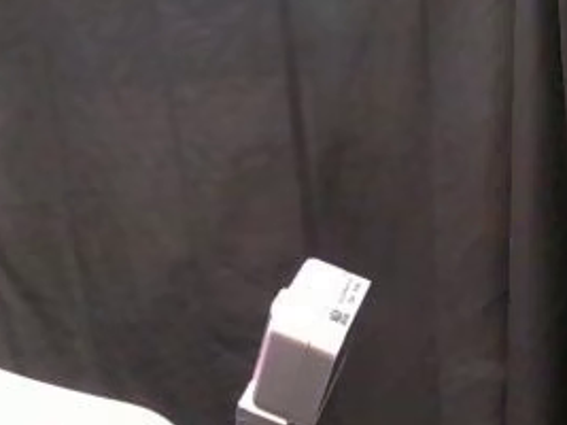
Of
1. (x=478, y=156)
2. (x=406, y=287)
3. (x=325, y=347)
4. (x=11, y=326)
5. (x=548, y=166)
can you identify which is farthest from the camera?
(x=11, y=326)

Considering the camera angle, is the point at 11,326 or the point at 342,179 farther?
the point at 11,326

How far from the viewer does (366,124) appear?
1159 mm

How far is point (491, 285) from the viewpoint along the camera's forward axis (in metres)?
1.076

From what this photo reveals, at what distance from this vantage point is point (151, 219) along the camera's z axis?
1.225 meters

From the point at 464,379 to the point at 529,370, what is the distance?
0.164 m

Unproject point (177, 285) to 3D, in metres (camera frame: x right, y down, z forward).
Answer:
(-0.152, 0.108, 1.228)

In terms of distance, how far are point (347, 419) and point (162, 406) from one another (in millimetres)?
277

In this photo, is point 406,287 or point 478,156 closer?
point 478,156

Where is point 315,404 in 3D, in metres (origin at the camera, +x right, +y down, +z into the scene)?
(0.010, 0.063, 0.267)

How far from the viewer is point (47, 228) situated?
1263 millimetres

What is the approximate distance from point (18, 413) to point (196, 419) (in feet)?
2.812

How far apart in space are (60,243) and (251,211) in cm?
29.5

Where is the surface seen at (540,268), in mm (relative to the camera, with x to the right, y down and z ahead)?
(298, 65, 947)

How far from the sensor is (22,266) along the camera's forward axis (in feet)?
4.175

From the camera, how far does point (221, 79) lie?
3.873 feet

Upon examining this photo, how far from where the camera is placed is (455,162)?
43.50 inches

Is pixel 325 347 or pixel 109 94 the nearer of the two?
pixel 325 347

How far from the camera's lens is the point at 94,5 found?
121.1 cm

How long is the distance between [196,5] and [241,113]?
15.5 centimetres

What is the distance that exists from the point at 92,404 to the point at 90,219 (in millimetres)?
854

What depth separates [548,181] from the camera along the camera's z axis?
942 millimetres

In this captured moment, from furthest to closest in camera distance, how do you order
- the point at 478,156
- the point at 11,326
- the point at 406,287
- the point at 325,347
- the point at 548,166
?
1. the point at 11,326
2. the point at 406,287
3. the point at 478,156
4. the point at 548,166
5. the point at 325,347
